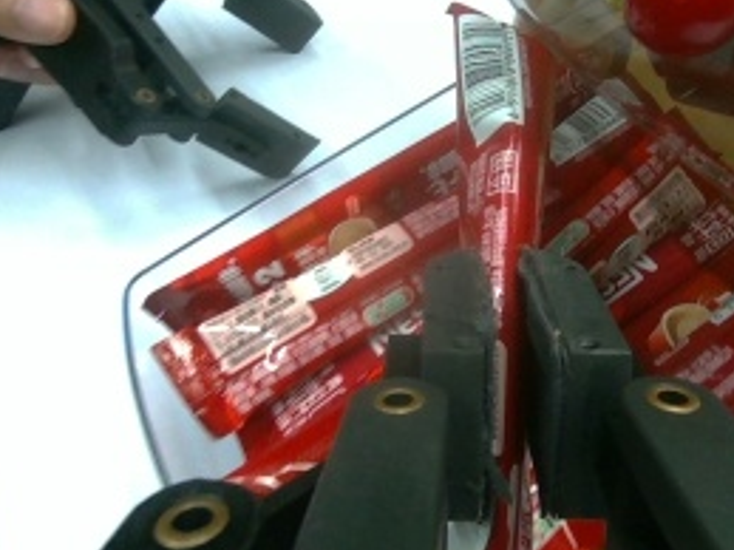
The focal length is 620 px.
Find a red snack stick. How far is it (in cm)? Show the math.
Location: (409, 180)
Edge pixels: (297, 213), (323, 260)
Span in the image = sqrt((323 - 297)^2 + (260 - 213)^2) = 54 px
True span: about 1.3 cm
Depth = focal length * true span / span in the image = 620 * 1.3 / 54 = 14.9 cm
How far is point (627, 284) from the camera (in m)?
0.15
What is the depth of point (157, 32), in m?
0.21
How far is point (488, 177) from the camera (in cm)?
10.8
